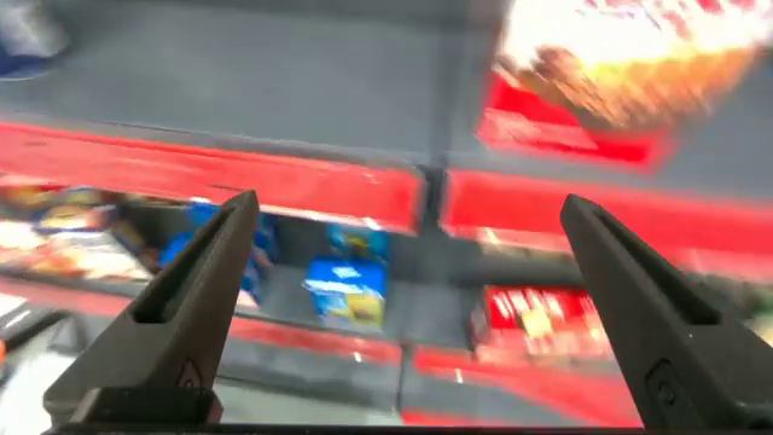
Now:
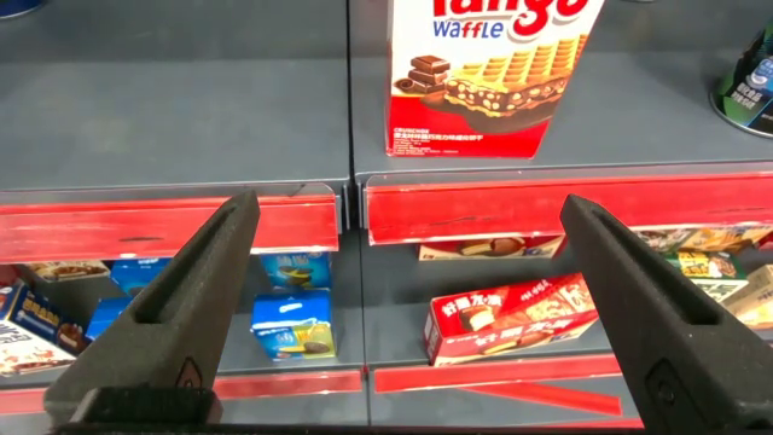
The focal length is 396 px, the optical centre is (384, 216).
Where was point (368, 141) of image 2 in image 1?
[464, 122]
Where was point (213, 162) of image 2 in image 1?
[300, 123]
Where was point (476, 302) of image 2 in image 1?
[532, 300]
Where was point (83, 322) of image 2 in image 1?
[162, 247]
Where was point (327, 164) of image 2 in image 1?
[413, 142]
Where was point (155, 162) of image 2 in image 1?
[246, 116]
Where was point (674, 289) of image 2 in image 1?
on the gripper
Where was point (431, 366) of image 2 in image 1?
[472, 352]
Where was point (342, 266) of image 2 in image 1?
[404, 240]
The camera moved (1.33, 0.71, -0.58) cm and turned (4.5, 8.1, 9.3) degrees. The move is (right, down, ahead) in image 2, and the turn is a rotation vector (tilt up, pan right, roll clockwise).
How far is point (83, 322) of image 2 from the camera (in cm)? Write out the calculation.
In image 1: (162, 247)
Lens distortion: small
Without the rotation = (162, 247) rotated by (-4.5, -8.1, -9.3) degrees = (90, 328)
Shift in x = 90 − 83 = 7 px, too small to triangulate
Depth by eye ≈ 56.0 cm
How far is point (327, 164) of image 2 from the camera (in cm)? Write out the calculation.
In image 1: (413, 142)
Lens distortion: small
Without the rotation = (413, 142) rotated by (-4.5, -8.1, -9.3) degrees = (347, 174)
Shift in x = 347 − 327 = 20 px
Pixels from centre = 347 − 384 = -37 px
Depth = (focal length × move right − pixels from centre × move ahead) / shift = (396 × 1.33 − (-37) × (-0.58)) / 20 = (526.68 − 21.46) / 20 = 505.22 / 20 = 25.3 cm
